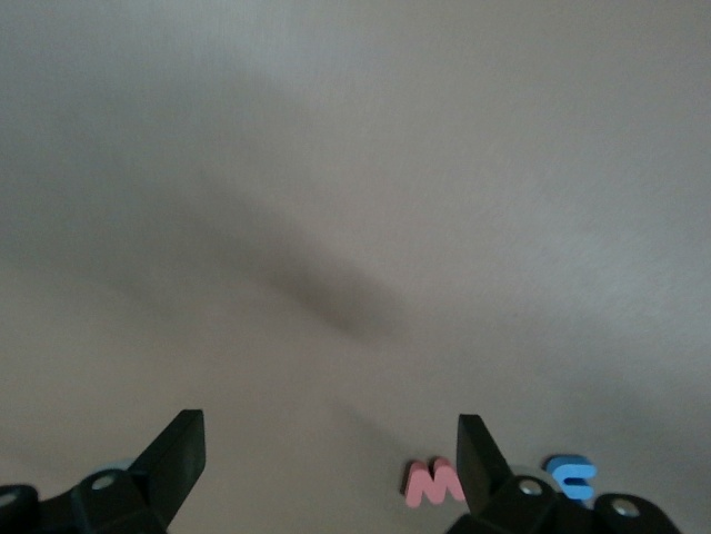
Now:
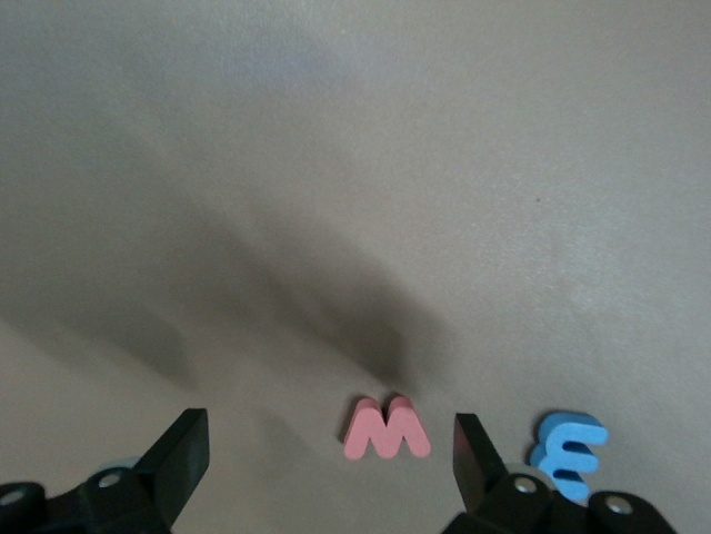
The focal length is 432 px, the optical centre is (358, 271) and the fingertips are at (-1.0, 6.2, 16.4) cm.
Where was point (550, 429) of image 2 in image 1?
[552, 470]
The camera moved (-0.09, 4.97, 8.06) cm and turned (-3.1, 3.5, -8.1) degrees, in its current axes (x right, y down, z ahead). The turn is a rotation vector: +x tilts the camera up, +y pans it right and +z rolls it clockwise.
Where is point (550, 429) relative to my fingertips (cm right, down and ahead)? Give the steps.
Match in image 1: (552, 470)
Lens distortion: small
Corrected for the turn = (552, 470) rotated by (3.1, -3.5, 8.1) degrees = (490, 460)
Parallax in x = 490 - 550 = -60 px
Pixels from centre = 490 - 358 = 132 px
Depth = (focal length * move right - pixels from centre * move ahead) / parallax = (432 * (-0.09) - 132 * 8.06) / (-60) = (-38.88 - 1063.92) / (-60) = -1102.8 / (-60) = 18.4 cm
Right of the camera = (x - centre x) * depth / focal length = (550 - 358) * 18.4 / 432 = 8.2 cm
Down from the camera = (y - centre y) * depth / focal length = (429 - 271) * 18.4 / 432 = 6.7 cm
From the fingertips = (right, down, depth) - fingertips = (8.2, 6.7, 18.4) - (-1.0, 6.2, 16.4) = (9.2, 0.5, 2.0) cm
Between the fingers? no
